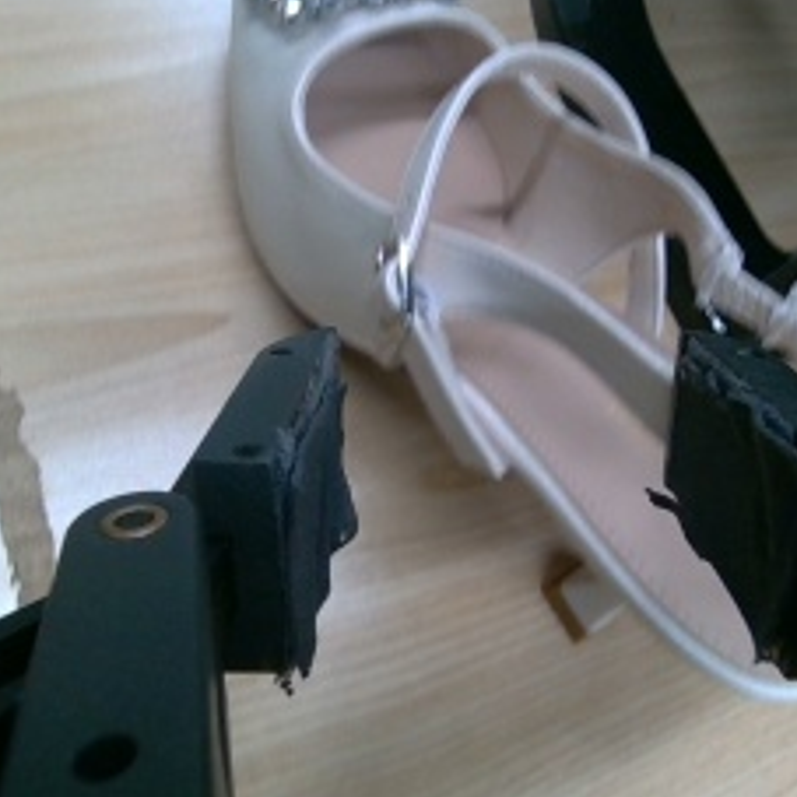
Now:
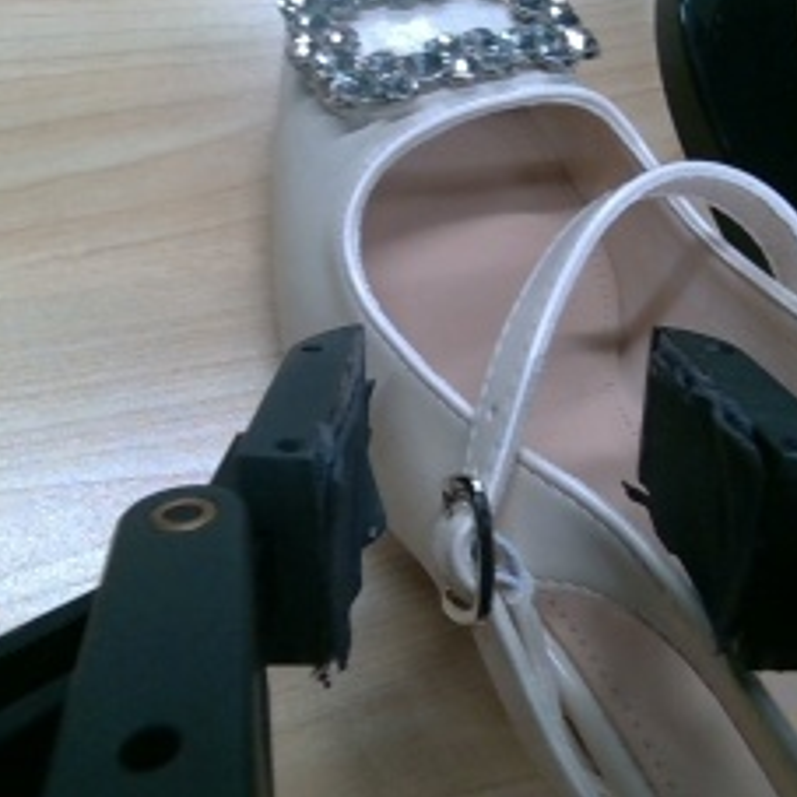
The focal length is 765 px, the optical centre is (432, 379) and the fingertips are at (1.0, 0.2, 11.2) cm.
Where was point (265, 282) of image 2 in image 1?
[228, 172]
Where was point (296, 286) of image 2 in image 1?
[256, 164]
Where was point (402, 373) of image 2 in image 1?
[341, 202]
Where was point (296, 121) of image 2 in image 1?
[247, 39]
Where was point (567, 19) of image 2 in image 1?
out of view
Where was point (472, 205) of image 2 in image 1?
[386, 112]
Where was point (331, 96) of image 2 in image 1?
[276, 15]
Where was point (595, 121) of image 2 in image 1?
[475, 41]
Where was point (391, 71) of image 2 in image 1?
out of view
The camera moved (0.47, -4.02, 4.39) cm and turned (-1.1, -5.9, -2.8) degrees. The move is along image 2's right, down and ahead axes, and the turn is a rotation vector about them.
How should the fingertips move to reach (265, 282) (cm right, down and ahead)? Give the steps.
Match in image 1: (228, 172)
Lens distortion: small
With the camera's turn undone = (228, 172) rotated by (1.1, 5.9, 2.8) degrees = (320, 153)
Shift in y = 153 - 282 = -129 px
Pixels from centre = 153 - 379 = -226 px
Depth = (focal length × move down - pixels from centre × move ahead) / shift = (765 × (-4.02) - (-226) × 4.39) / (-129) = (-3075.3 - (-992.14)) / (-129) = -2083.16 / (-129) = 16.1 cm
Right of the camera = (x - centre x) × depth / focal length = (265 - 432) × 16.1 / 765 = -3.5 cm
Down from the camera = (y - centre y) × depth / focal length = (282 - 379) × 16.1 / 765 = -2.0 cm
Offset = (right, down, depth) - fingertips = (-3.5, -2.0, 16.1) - (1.0, 0.2, 11.2) = (-4.5, -2.2, 4.9) cm
If I closed now, would that point be between the fingertips? no
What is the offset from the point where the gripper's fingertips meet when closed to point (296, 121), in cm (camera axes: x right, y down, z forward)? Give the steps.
Match in image 1: (247, 39)
Lens distortion: small
With the camera's turn undone = (247, 39) rotated by (1.1, 5.9, 2.8) degrees = (344, 21)
Shift in y = 21 - 121 = -100 px
Pixels from centre = 21 - 379 = -358 px
Depth = (focal length × move down - pixels from centre × move ahead) / shift = (765 × (-4.02) - (-358) × 4.39) / (-100) = (-3075.3 - (-1571.62)) / (-100) = -1503.68 / (-100) = 15.0 cm
Right of the camera = (x - centre x) × depth / focal length = (296 - 432) × 15.0 / 765 = -2.7 cm
Down from the camera = (y - centre y) × depth / focal length = (121 - 379) × 15.0 / 765 = -5.1 cm
Offset = (right, down, depth) - fingertips = (-2.7, -5.1, 15.0) - (1.0, 0.2, 11.2) = (-3.7, -5.3, 3.8) cm
If I closed now, would that point be between the fingertips? no
